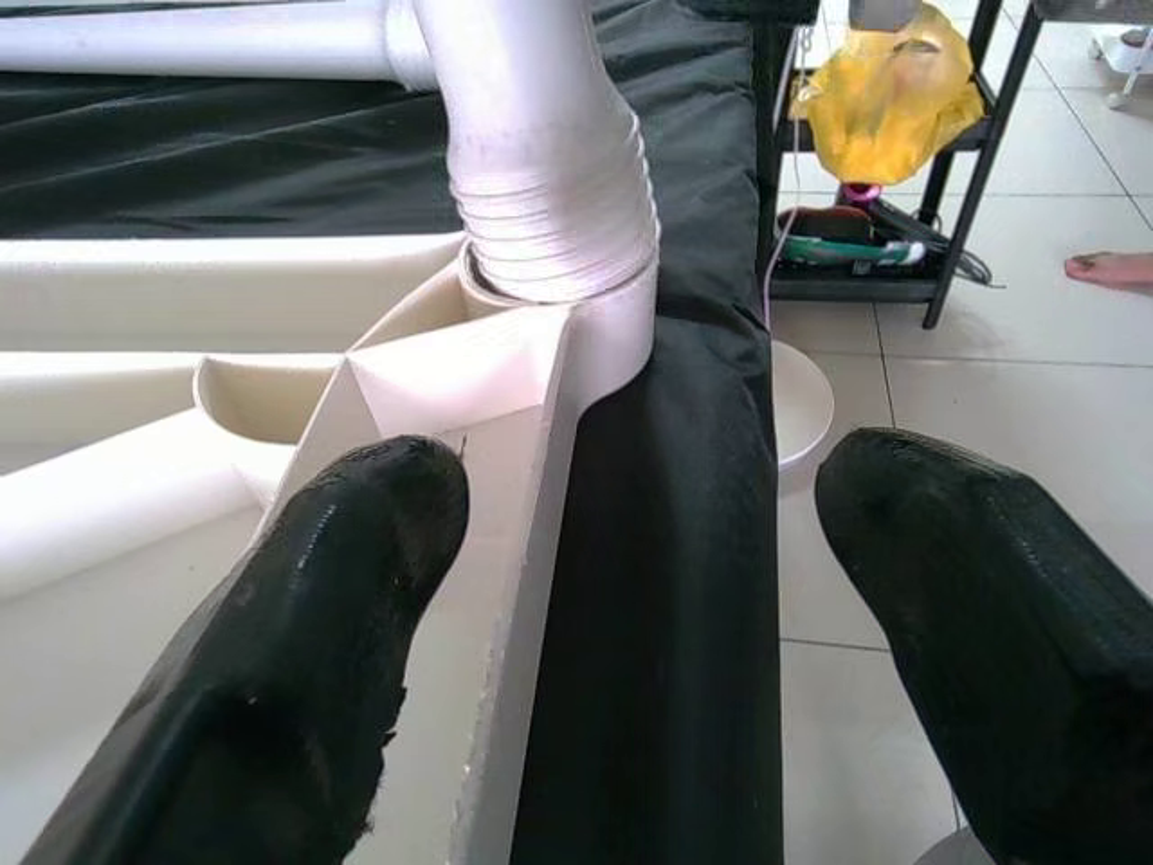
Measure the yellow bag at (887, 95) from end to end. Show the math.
True span ≈ 18.3 cm
Edges: (845, 44), (935, 152)
Apparent span = √((935 − 845)² + (152 − 44)²) = 141 px
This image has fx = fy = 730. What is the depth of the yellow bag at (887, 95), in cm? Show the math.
Distance = focal length × true span / apparent span = 730 × 18.3 / 141 = 94.7 cm
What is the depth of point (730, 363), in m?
0.241
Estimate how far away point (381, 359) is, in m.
0.210
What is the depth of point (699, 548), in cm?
19.3
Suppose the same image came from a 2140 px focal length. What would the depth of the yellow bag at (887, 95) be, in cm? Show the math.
Distance = focal length × true span / apparent span = 2140 × 18.3 / 141 = 277.7 cm
